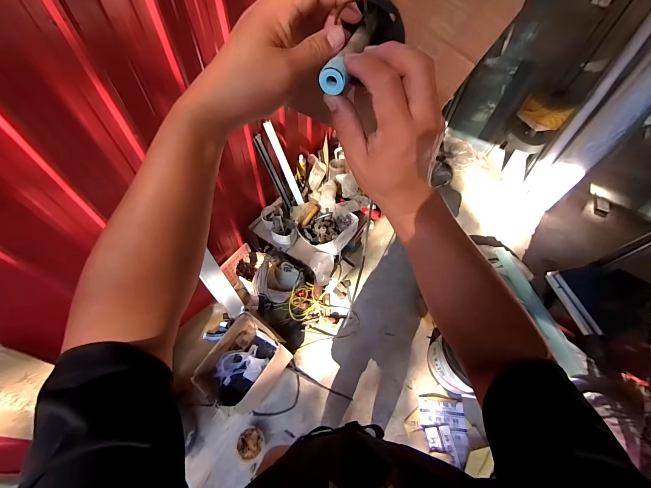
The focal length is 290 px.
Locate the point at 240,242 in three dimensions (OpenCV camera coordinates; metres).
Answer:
(-0.496, -0.009, 1.690)

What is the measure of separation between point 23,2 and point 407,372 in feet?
6.345

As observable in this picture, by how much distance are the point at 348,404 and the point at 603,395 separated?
3.841 feet

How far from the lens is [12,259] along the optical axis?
0.796m

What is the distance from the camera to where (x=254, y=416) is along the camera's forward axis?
1.478 meters

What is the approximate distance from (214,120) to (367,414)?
164.1 cm

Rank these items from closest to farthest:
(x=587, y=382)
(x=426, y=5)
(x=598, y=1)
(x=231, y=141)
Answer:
1. (x=426, y=5)
2. (x=231, y=141)
3. (x=587, y=382)
4. (x=598, y=1)

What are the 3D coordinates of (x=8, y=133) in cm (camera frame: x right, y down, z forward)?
(-73.4, -25.5, 67.2)

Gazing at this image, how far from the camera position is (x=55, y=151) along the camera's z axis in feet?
2.485

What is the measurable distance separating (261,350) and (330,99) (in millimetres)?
1587

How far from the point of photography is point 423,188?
0.300 metres

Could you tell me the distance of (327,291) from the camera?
182.3 cm

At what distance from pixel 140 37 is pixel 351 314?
1.554m

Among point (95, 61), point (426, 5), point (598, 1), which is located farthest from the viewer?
point (598, 1)

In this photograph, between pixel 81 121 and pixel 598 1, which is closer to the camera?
pixel 81 121

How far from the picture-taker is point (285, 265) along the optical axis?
1691mm

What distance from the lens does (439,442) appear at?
145.2 cm

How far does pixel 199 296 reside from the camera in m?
1.754

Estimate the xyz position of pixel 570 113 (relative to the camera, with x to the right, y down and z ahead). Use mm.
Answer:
(1757, -935, 2088)

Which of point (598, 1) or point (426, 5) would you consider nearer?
point (426, 5)

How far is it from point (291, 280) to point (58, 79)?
1236mm

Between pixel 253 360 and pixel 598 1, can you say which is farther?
pixel 598 1

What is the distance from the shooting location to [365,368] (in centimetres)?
163.9
